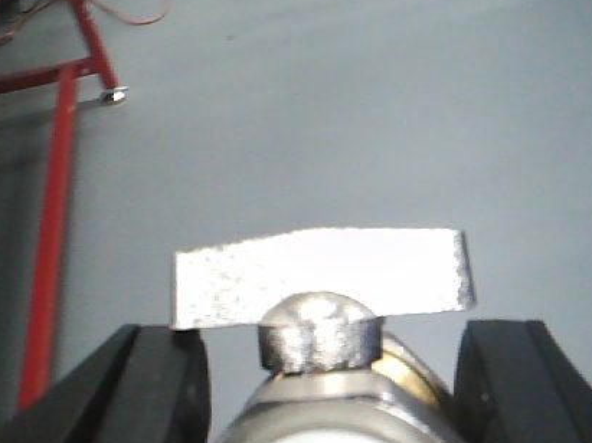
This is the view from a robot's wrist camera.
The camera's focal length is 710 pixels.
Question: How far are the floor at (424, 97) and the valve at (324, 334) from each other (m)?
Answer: 1.97 meters.

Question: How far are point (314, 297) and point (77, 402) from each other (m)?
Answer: 0.04 meters.

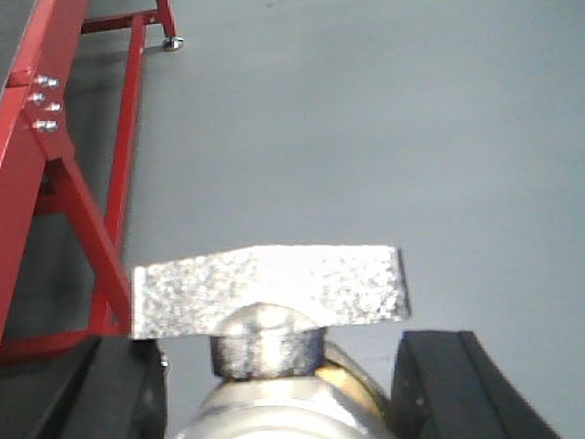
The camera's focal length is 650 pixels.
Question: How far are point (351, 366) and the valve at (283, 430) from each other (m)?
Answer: 0.03 meters.

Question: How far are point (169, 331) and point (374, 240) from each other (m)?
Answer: 1.60 meters.

